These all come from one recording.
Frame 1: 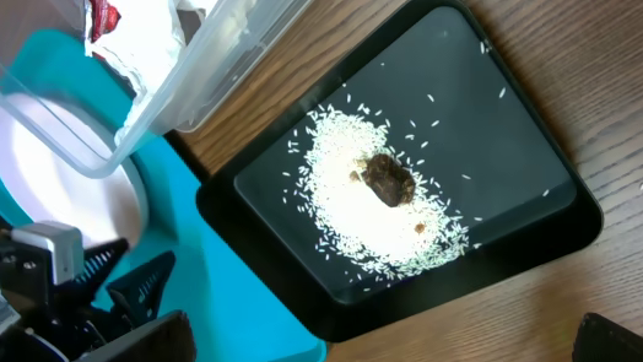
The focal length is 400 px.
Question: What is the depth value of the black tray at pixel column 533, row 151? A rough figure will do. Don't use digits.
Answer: eleven inches

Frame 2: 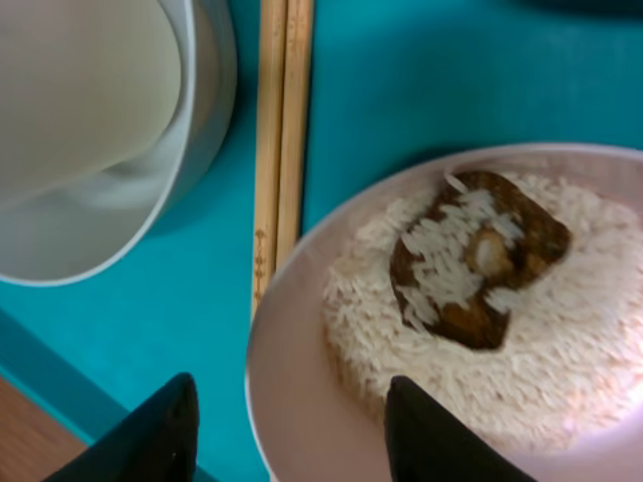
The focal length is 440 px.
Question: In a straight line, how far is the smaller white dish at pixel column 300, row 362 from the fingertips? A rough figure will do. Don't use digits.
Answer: one inch

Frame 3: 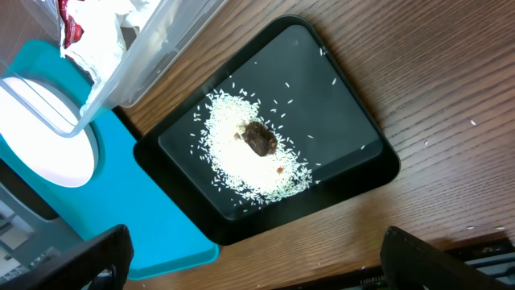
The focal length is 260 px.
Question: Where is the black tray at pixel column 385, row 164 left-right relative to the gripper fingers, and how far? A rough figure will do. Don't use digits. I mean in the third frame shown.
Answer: right: five inches

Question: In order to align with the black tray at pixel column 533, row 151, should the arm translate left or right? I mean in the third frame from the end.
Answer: right

